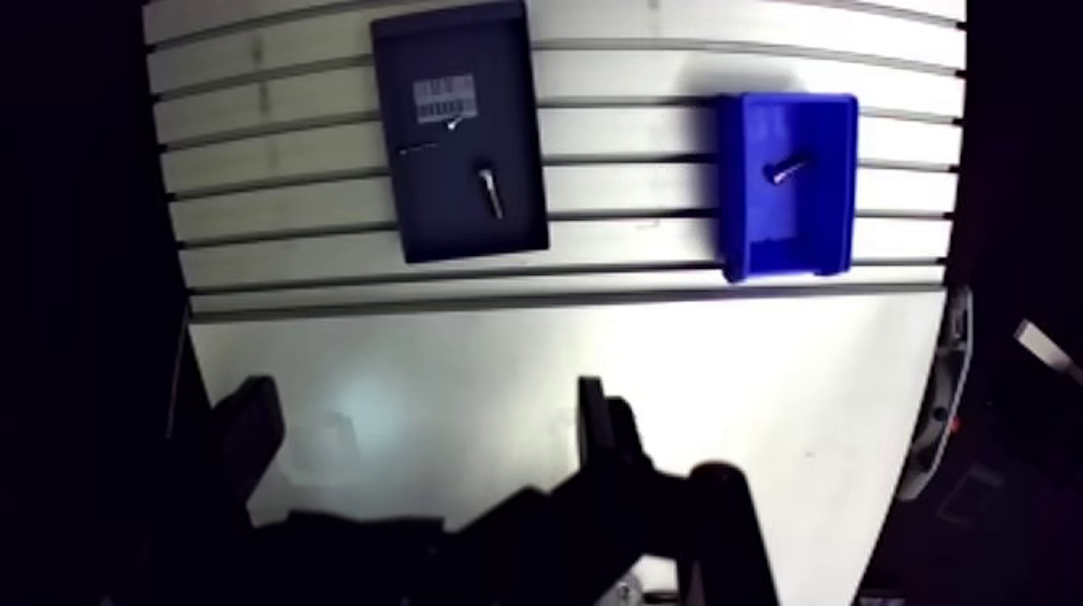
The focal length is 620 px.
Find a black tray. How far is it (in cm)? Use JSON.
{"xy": [453, 53], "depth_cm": 47.4}
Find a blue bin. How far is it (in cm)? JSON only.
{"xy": [787, 131], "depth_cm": 50.1}
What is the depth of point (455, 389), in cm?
59.2
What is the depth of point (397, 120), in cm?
49.4
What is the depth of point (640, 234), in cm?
54.4
